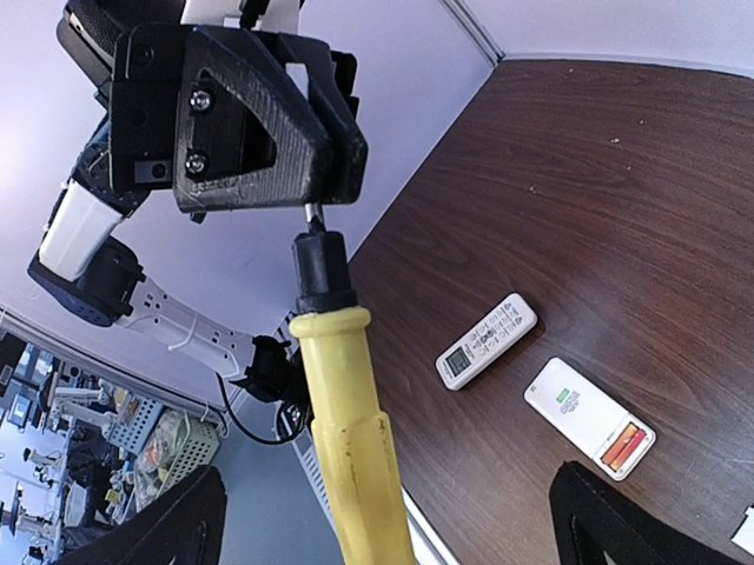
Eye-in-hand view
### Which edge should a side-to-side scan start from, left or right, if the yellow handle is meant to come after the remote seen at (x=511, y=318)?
right

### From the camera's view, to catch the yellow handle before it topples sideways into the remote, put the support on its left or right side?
right

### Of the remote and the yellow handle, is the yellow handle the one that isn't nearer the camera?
no

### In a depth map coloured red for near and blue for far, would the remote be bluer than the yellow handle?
yes

